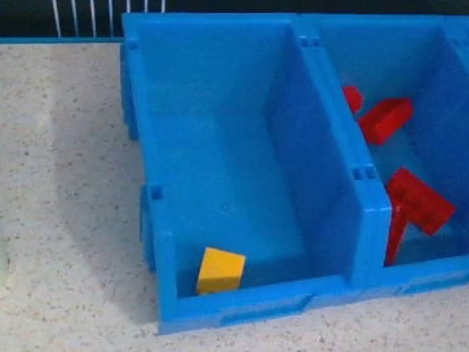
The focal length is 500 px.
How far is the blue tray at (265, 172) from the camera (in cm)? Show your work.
True size: about 24.8 cm
Edge pixels: (378, 15), (417, 291)
Size in the image = sqrt((417 - 378)^2 + (291 - 15)^2) = 279 px
Distance = focal length * true size / size in the image = 500 * 24.8 / 279 = 44.4 cm
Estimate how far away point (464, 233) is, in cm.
47.1
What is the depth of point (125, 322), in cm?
38.5
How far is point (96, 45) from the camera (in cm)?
52.8
